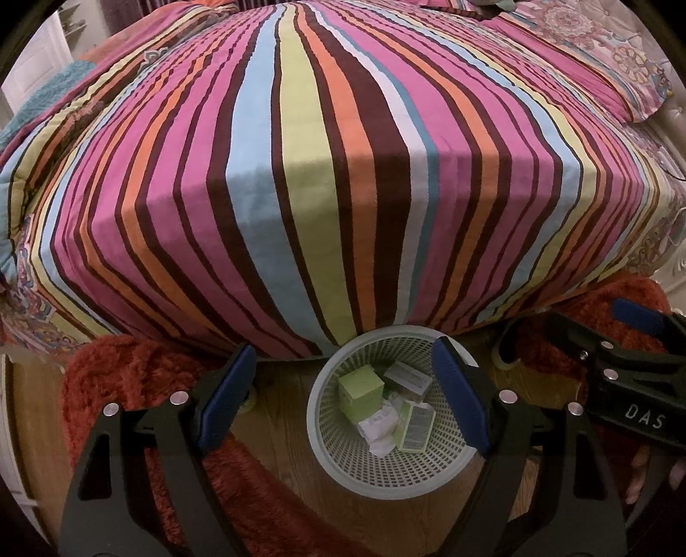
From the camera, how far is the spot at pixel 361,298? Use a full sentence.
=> Along the camera's viewing axis, the spot at pixel 361,298 is 25 cm out.
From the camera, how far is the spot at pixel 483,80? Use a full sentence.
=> Along the camera's viewing axis, the spot at pixel 483,80 is 19 cm out.
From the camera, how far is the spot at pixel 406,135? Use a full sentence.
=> Along the camera's viewing axis, the spot at pixel 406,135 is 15 cm out.
